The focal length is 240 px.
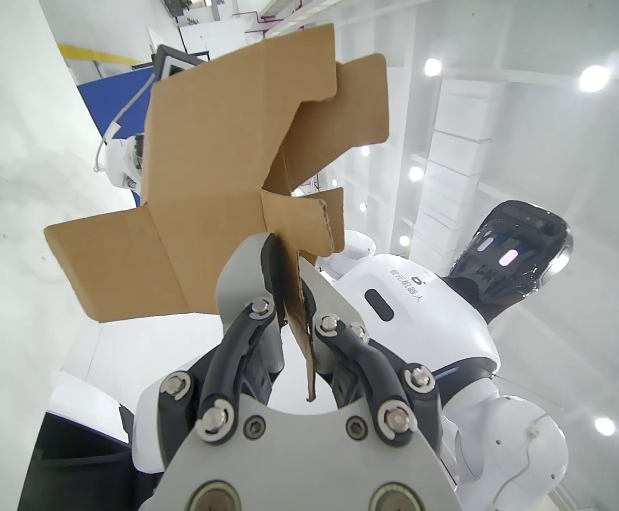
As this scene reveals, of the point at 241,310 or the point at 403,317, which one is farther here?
the point at 403,317

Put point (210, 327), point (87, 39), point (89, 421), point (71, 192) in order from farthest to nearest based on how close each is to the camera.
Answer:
point (210, 327) → point (87, 39) → point (89, 421) → point (71, 192)

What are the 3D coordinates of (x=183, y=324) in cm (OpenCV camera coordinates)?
(-128.1, 70.3, 239.3)

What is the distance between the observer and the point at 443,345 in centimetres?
34.9

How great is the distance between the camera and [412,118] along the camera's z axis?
4.736m

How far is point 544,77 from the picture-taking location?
9.524ft

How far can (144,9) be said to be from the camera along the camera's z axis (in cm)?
385.9

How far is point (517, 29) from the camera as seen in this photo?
2.935 metres

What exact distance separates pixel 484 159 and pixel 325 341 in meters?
5.352

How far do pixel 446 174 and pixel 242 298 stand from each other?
562.6cm

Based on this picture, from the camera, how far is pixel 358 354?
0.075 meters

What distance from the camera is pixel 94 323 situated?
1201mm

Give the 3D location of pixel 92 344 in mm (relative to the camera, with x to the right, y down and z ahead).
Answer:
(-1108, 454, 1144)

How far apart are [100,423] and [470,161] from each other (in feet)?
17.477

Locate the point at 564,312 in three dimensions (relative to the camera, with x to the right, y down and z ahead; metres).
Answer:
(3.454, 0.764, 3.046)

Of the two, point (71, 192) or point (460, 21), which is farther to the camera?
point (460, 21)

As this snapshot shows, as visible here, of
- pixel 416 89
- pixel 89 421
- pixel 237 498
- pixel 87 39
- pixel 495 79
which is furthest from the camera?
pixel 416 89

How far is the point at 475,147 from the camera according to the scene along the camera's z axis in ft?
13.034

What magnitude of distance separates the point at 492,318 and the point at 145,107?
1.342 metres

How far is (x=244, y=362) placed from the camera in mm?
72

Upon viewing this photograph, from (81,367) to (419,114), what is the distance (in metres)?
5.875

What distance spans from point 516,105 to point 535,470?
4951mm

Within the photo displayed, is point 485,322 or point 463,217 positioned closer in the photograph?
point 485,322
